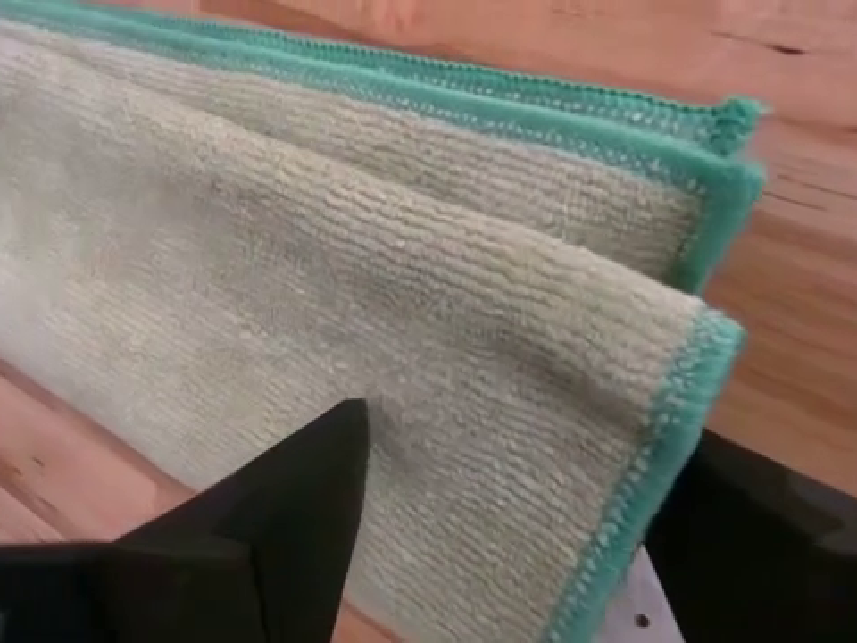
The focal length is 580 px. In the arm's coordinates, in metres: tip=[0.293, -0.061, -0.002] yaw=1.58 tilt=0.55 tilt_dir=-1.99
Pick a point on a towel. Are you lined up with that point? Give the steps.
Towel: pixel (249, 229)
Going straight down, the gripper lands at: (501, 422)
Gap right in the picture ≈ -0.048 m
Gap up in the picture ≈ 0.036 m
Picture right, in the arm's axes = (cos(yaw), sin(yaw)) = (cos(1.58), sin(1.58)) = (-0.009, 1.000)
Picture up, in the arm's axes = (-sin(yaw), cos(yaw)) = (-1.000, -0.009)
Move = gap right · picture right + gap up · picture up = -0.048 · (-0.009, 1.000) + 0.036 · (-1.000, -0.009) = (-0.036, -0.048) m
Goal = tip + move = (0.293, -0.061) + (-0.036, -0.048) = (0.257, -0.109) m
Length of the move = √((-0.036)² + (-0.048)²) = 0.060 m
Lined up (within 0.02 m)? 0.060 ≥ 0.02, so no
